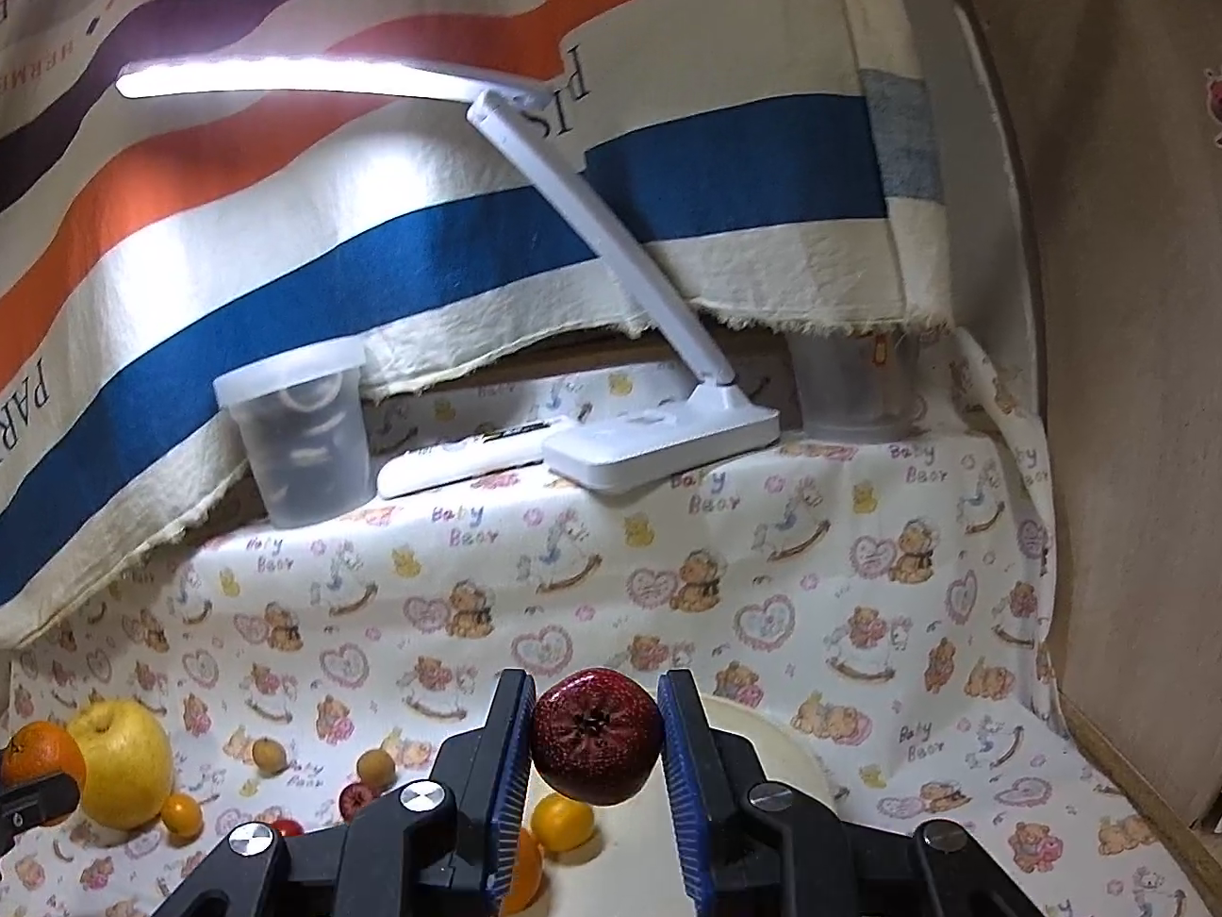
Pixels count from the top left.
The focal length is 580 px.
- Does the dark red fruit located at 598,732 measure more than 4 cm in width?
- No
- If someone dragged the yellow fruit located at 561,822 to the dark red fruit located at 598,732, would that drag bring the object closer to the camera or farther from it?
- Closer
- If you start at the yellow fruit located at 561,822 and move toward the white lamp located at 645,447 in the picture, do you go down or up?
- Up
- Tell me whether the white lamp needs to go down or up in the image to reach the dark red fruit located at 598,732.
- Down
